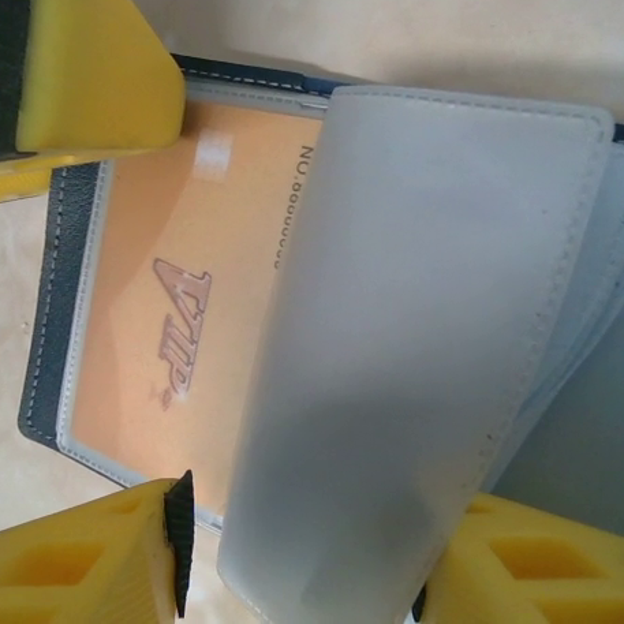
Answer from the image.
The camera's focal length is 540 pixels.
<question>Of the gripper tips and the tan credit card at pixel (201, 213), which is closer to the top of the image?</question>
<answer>The tan credit card at pixel (201, 213)</answer>
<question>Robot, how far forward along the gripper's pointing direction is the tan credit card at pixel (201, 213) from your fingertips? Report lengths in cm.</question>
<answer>4.5 cm</answer>
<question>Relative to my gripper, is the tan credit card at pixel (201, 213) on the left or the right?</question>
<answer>Left</answer>
